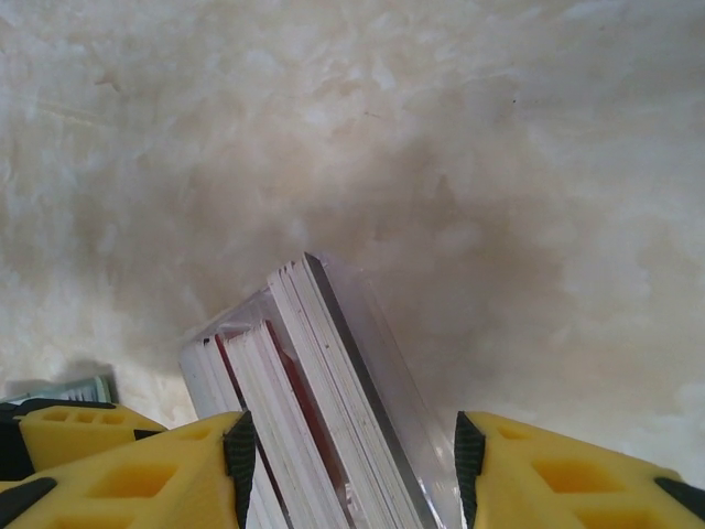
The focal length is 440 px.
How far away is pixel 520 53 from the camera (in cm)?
16.4

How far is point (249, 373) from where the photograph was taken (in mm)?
147

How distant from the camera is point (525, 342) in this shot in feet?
0.552

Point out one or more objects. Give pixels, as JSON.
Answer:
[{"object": "cards", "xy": [297, 375]}]

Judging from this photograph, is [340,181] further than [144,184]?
No

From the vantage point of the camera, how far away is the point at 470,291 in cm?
17.8

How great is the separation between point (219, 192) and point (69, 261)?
15.7 cm

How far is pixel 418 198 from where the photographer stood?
0.186 m

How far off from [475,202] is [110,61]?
259 millimetres

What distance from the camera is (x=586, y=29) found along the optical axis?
0.504ft

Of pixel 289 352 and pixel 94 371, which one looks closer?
pixel 289 352

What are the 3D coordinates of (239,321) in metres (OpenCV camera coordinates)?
(-0.041, 0.019, 0.158)

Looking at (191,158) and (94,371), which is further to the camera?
(94,371)

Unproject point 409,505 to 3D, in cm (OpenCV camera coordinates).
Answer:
(1.4, 6.0, 10.9)

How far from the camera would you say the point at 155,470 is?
70mm

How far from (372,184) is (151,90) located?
165 millimetres

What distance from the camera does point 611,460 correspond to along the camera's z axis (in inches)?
2.66

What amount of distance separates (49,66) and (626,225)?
15.12 inches
